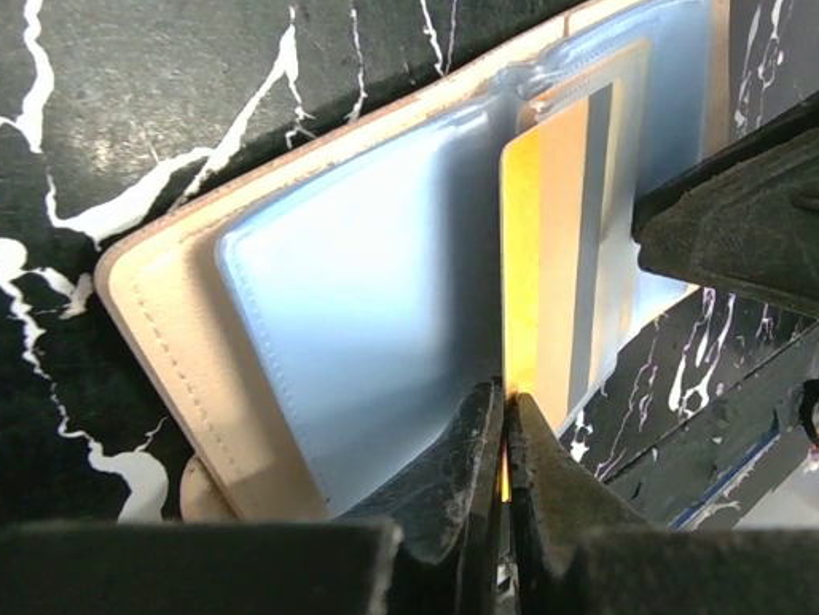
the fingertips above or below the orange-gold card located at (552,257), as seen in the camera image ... below
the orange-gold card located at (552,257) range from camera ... 6 in
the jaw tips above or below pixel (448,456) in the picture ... above
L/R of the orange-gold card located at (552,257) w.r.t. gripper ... right
